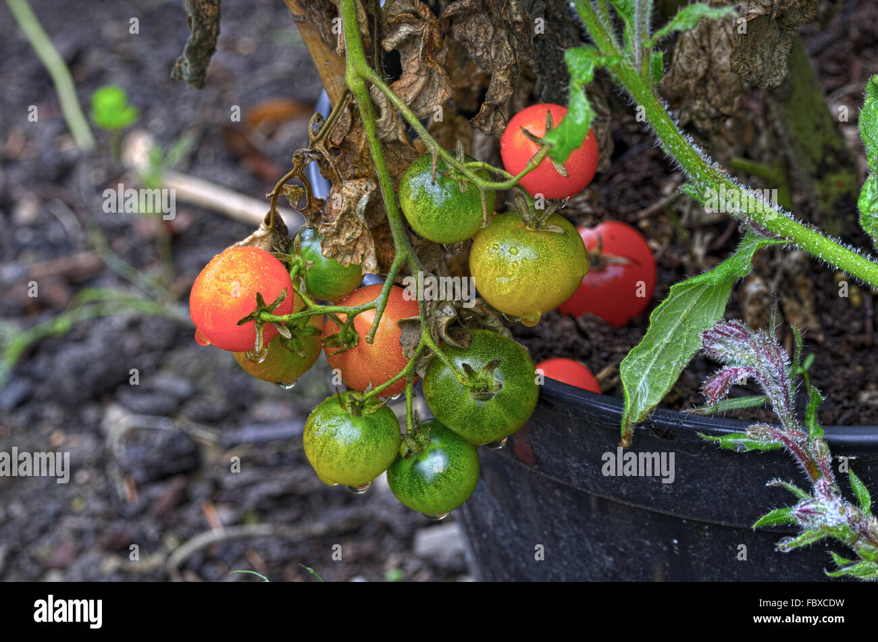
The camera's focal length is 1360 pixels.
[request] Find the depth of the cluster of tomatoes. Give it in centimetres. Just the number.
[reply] 39.4
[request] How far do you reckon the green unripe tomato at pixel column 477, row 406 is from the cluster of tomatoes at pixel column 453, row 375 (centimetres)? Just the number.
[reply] 1.2
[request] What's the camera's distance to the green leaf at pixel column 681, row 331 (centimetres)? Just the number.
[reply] 39.9
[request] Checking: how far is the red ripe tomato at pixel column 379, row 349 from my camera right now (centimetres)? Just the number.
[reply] 39.8
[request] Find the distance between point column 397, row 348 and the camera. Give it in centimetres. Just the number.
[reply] 39.9
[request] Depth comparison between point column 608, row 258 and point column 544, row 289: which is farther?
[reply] point column 608, row 258
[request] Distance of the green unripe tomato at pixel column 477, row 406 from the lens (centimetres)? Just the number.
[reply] 39.3
